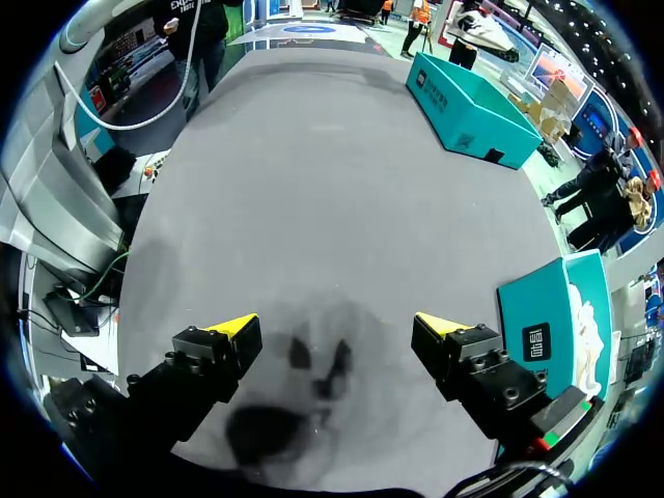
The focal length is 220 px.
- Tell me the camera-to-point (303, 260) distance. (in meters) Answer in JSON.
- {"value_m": 0.287}
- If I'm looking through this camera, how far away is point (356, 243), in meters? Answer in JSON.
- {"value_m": 0.307}
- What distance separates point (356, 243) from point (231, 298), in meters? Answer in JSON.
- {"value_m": 0.185}
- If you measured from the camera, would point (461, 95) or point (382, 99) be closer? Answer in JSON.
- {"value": "point (461, 95)"}
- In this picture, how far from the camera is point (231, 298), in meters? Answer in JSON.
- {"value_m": 0.253}
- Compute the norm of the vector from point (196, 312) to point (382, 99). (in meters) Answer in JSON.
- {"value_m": 0.638}
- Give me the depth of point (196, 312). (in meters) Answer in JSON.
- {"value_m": 0.236}
